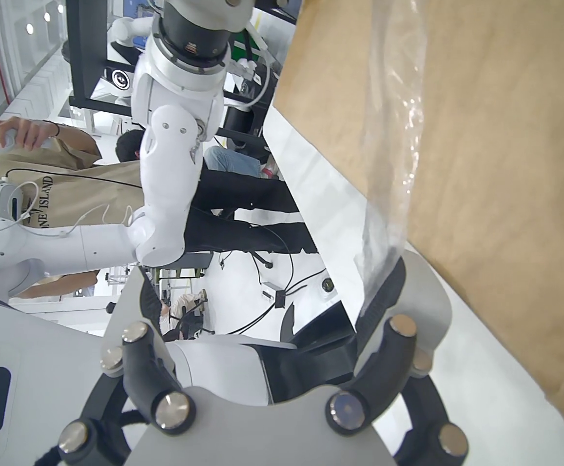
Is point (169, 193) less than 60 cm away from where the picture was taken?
Yes.
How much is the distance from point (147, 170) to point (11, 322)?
~25.3 cm.
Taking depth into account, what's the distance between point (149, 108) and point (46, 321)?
~32.3 cm.
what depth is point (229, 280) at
~225.7 cm.
